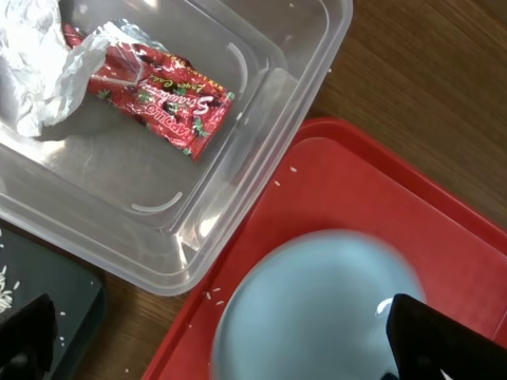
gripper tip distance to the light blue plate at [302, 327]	0.193 m
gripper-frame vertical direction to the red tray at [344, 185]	Down
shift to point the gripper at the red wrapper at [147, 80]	Left: 0.053 m, then up: 0.037 m
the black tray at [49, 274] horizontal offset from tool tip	Left: 0.129 m
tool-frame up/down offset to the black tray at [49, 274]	Down: 0.094 m
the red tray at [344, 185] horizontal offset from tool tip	Right: 0.101 m
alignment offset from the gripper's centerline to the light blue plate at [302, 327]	Right: 0.060 m, then down: 0.139 m
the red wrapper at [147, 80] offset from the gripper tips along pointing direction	0.172 m
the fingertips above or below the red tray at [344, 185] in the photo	Below
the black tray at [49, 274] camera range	0.251 m
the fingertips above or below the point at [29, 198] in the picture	Below
